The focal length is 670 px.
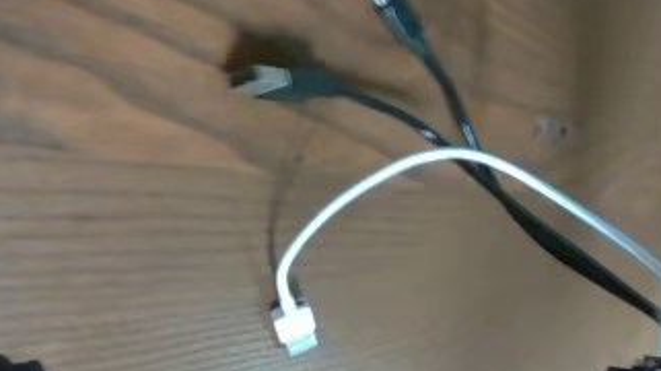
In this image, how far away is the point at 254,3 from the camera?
0.19 m

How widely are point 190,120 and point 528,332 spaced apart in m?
0.37

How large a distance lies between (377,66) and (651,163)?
0.45m

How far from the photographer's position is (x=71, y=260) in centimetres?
17.1

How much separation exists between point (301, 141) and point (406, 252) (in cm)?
10.2

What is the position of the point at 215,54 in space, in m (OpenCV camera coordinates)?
(-0.032, -0.036, 0.182)

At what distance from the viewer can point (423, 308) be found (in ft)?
1.11

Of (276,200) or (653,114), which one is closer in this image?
(276,200)

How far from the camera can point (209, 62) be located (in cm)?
18.2

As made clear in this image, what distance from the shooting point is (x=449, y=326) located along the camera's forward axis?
370mm

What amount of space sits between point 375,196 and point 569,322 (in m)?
0.37

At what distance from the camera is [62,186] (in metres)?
0.16

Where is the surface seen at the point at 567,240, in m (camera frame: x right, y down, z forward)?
(0.170, 0.039, 0.483)

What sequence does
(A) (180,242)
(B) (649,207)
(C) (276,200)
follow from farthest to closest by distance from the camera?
1. (B) (649,207)
2. (C) (276,200)
3. (A) (180,242)

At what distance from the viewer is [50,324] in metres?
0.17

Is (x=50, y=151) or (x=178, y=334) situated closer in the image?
(x=50, y=151)

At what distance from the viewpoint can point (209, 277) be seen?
0.21m

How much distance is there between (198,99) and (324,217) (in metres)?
0.08

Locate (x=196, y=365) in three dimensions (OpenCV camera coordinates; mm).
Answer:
(-44, 59, 222)

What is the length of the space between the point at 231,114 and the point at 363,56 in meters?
0.06

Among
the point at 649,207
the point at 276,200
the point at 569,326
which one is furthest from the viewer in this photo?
the point at 649,207

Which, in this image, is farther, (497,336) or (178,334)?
(497,336)

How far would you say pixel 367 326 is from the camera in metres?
0.30
